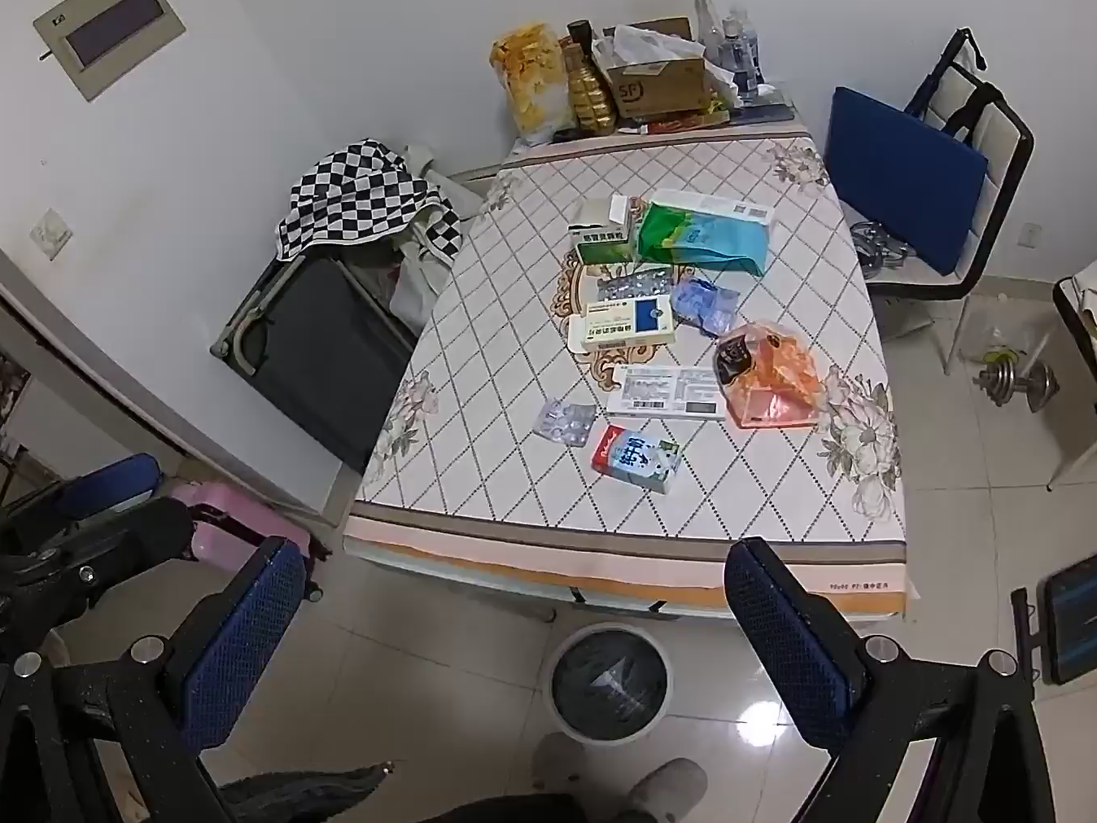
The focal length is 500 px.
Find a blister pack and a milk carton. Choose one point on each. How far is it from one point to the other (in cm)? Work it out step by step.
Blister pack: at (564, 424), depth ~ 62.7 cm
Milk carton: at (635, 458), depth ~ 54.0 cm
Gap across the image ~ 7.9 cm
Depth gap = 62.7 - 54.0 = 8.7 cm
Distance = sqrt(gap across the image**2 + depth gap**2) = sqrt(7.9**2 + 8.7**2) = 11.8 cm
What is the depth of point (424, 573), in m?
0.584
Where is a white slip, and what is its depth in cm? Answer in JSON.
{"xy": [670, 397], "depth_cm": 59.0}
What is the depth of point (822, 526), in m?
0.435
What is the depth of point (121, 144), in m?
0.837
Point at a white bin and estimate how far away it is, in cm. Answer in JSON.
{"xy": [609, 683], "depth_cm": 90.0}
